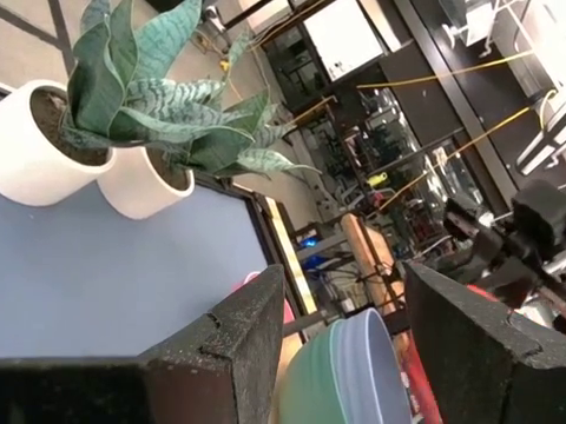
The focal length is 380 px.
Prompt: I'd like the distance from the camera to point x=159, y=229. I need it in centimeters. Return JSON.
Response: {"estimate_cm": 55.5}

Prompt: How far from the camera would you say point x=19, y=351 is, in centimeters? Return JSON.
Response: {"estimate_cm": 32.4}

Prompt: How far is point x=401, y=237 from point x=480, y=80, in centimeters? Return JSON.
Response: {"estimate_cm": 206.3}

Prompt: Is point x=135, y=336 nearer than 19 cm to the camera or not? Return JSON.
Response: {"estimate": false}

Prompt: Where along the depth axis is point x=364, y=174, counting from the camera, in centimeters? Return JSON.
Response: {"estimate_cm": 409.8}

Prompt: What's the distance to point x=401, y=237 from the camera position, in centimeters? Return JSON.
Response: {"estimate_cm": 360.0}

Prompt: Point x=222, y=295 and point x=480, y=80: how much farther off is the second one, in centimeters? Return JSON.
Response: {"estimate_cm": 346.8}

